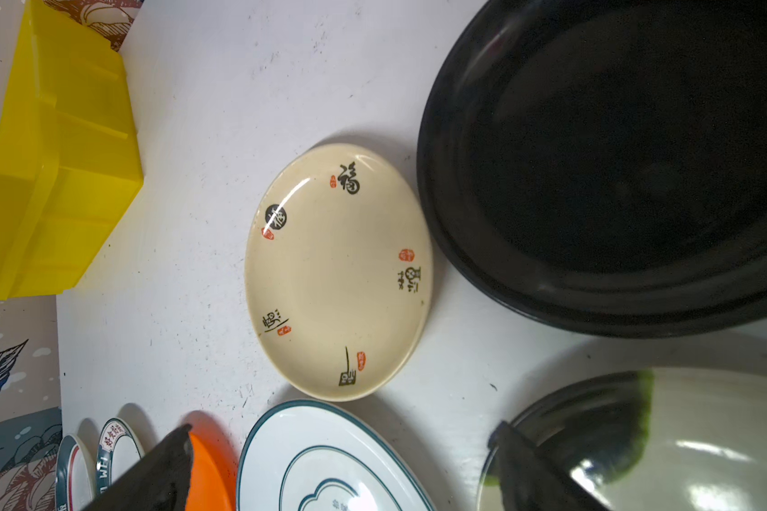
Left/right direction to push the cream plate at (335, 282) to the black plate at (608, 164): right.
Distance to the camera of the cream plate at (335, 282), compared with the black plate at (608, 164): farther.
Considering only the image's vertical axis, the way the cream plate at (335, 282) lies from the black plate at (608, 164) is down.
